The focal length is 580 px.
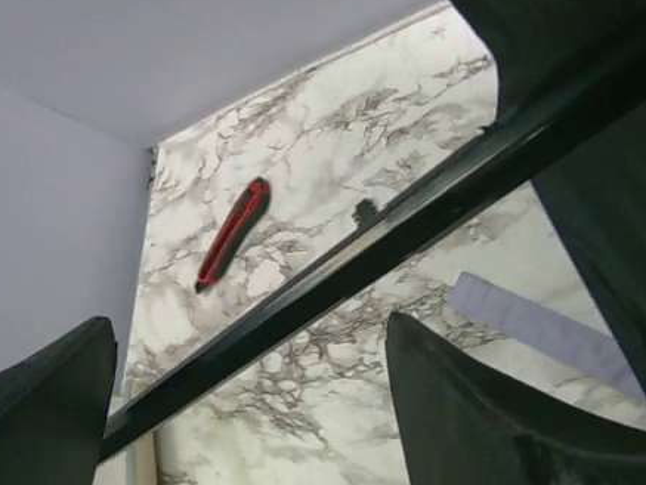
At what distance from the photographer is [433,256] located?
0.519 m

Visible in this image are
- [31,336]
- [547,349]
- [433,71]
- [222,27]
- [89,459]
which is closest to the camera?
[89,459]

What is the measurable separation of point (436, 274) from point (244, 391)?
254 mm

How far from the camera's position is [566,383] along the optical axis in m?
0.421

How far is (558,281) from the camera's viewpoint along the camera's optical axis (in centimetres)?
44.5

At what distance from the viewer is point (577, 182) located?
43.9 centimetres

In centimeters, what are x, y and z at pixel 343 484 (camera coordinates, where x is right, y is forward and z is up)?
(1.8, 51.3, -21.5)

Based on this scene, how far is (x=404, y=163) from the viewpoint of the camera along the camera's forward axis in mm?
569

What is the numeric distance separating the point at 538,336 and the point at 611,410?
6.9 centimetres

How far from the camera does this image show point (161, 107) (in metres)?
0.821

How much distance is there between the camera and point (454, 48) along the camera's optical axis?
22.40 inches

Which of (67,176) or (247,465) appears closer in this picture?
(247,465)

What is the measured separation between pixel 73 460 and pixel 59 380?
1.9 centimetres

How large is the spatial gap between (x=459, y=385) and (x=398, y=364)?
0.042 meters

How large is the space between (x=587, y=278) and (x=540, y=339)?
2.17 inches

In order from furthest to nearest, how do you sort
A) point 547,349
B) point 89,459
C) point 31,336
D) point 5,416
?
point 31,336
point 547,349
point 89,459
point 5,416

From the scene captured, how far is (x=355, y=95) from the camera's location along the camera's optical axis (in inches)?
25.18

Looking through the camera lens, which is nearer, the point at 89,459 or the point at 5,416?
the point at 5,416

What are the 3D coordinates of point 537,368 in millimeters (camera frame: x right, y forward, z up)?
(156, 437, -93)

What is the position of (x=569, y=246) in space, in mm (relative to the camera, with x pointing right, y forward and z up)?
(182, 445, -3)

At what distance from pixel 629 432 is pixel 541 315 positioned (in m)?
0.390

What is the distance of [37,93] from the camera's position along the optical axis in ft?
2.610

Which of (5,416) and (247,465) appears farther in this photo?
(247,465)
